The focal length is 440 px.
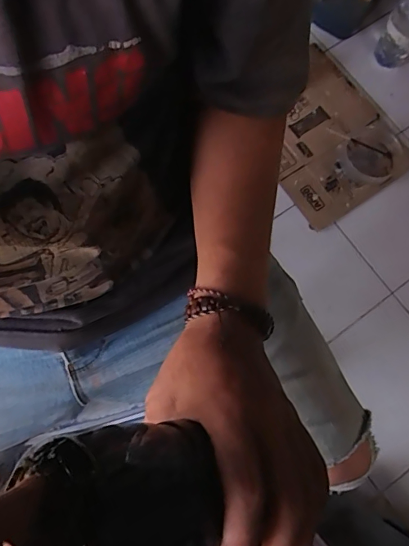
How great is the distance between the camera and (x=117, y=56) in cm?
20.7

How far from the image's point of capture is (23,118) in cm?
21.1

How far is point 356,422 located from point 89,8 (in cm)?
45.0

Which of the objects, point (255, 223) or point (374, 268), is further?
point (374, 268)

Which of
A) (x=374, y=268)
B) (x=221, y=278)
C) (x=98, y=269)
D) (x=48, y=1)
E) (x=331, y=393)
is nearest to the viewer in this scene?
(x=48, y=1)

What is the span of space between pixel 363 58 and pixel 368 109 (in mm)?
199

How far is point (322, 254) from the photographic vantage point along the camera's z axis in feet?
3.483

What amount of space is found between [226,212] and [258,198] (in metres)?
0.030

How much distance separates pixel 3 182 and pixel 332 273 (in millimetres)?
901

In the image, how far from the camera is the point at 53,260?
302 mm

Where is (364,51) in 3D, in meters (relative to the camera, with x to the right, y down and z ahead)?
(0.443, -0.613, 1.203)

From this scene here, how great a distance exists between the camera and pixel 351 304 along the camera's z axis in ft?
3.362

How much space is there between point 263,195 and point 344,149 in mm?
826

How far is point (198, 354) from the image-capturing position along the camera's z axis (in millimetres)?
264

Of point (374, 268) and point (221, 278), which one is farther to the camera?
point (374, 268)

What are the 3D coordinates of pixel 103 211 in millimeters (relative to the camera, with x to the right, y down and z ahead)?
(-66, -40, 288)

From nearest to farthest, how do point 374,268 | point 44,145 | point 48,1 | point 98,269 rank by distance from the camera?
point 48,1
point 44,145
point 98,269
point 374,268

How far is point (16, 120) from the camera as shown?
0.693 feet

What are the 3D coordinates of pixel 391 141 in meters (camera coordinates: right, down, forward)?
(0.451, -0.318, 1.051)

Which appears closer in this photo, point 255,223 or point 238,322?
point 238,322

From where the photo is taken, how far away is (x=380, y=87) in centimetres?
115.6

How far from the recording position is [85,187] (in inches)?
11.34

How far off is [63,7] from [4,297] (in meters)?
0.209
